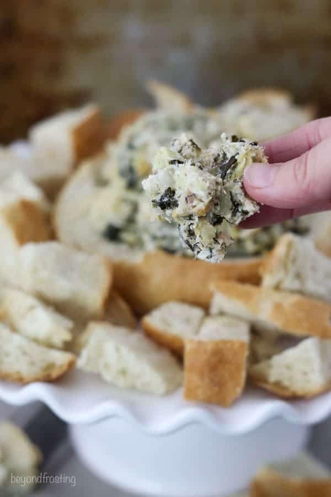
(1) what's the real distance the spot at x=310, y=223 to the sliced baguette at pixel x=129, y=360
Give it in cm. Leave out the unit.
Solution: 16.7
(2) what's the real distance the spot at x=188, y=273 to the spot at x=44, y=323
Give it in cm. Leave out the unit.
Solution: 9.1
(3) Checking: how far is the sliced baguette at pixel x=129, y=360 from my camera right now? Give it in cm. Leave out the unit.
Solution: 49.6
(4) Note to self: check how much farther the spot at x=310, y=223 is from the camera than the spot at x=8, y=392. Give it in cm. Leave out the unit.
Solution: 11.1
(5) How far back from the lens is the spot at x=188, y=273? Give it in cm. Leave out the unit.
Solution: 54.4
